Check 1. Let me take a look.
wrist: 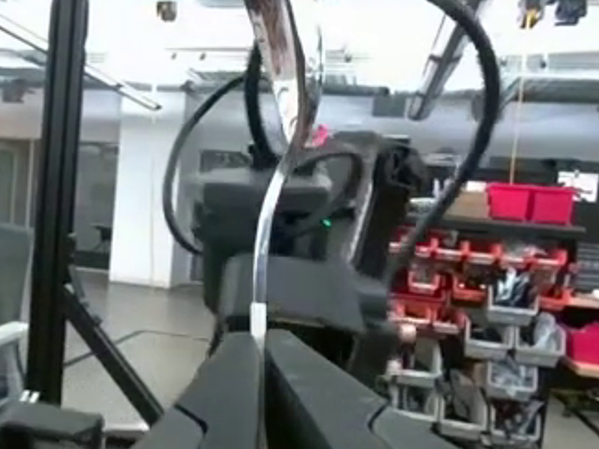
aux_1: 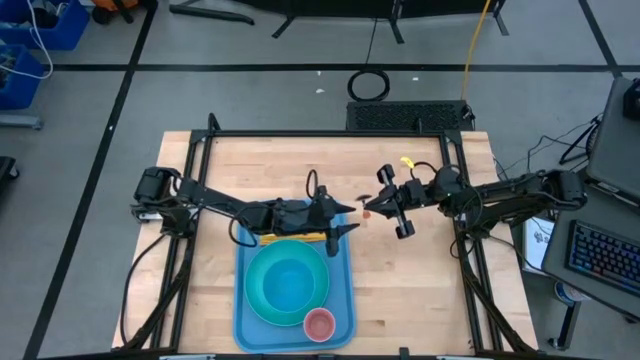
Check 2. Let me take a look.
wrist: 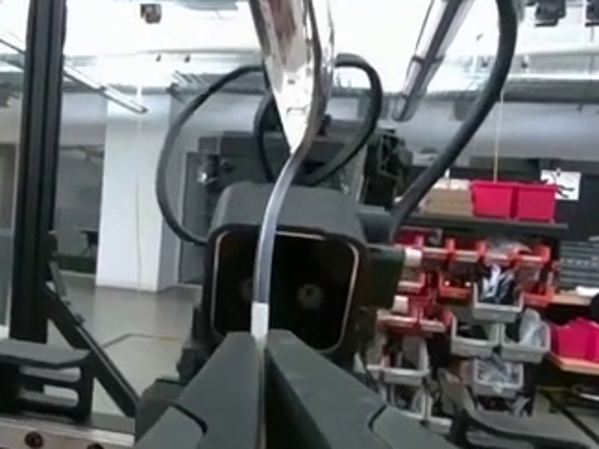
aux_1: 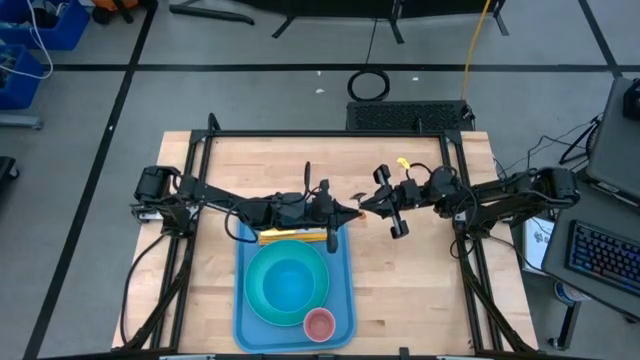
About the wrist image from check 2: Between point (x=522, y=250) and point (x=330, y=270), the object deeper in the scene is point (x=522, y=250).
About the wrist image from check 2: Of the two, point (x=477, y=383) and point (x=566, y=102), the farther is point (x=566, y=102).
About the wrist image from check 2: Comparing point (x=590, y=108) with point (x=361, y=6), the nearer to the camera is point (x=361, y=6).
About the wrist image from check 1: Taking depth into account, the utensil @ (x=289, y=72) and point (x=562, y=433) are 3.69 m apart.
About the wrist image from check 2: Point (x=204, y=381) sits 0.08 m from the camera.
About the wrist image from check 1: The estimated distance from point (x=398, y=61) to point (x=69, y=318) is 4.52 m.
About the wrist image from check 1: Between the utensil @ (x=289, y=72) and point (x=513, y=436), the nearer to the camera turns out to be the utensil @ (x=289, y=72).
